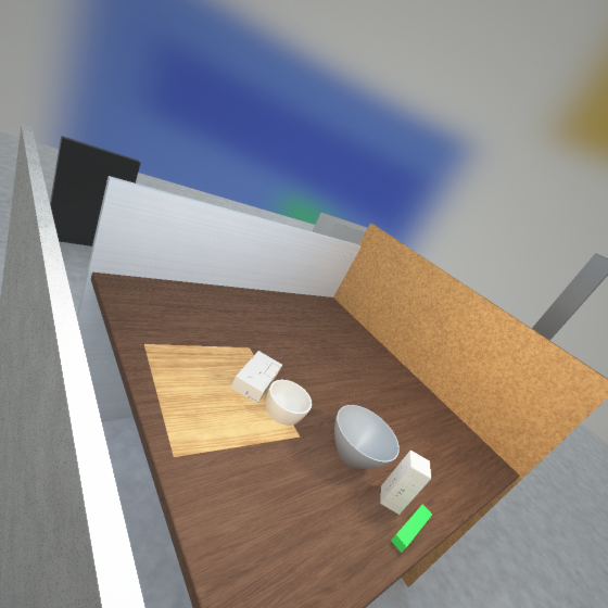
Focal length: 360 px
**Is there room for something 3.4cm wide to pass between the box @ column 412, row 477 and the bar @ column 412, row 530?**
No.

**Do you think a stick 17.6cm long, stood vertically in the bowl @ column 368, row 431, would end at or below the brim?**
No.

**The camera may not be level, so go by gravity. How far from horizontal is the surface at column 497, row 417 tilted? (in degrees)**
90

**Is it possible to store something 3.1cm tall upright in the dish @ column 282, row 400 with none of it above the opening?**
Yes.

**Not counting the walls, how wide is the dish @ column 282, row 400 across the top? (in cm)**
11.0

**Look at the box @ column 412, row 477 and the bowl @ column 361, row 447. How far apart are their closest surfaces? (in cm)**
1.3

